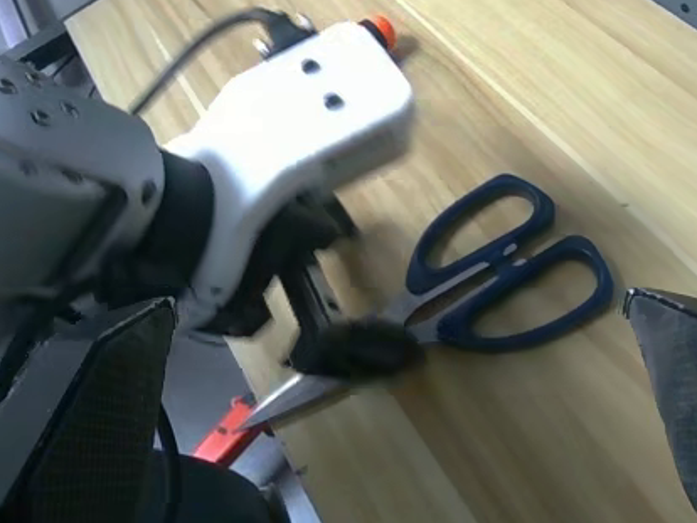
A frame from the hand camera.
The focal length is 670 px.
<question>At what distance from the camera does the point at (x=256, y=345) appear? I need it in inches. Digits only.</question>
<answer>12.9</answer>
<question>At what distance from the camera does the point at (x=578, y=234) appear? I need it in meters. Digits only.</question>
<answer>0.307</answer>
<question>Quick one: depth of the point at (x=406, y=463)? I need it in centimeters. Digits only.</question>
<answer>28.1</answer>
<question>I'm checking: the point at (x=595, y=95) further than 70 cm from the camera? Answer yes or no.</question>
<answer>No.</answer>
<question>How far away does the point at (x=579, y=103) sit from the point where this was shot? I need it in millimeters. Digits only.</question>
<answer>340</answer>
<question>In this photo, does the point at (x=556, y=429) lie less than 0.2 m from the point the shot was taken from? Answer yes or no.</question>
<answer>No.</answer>
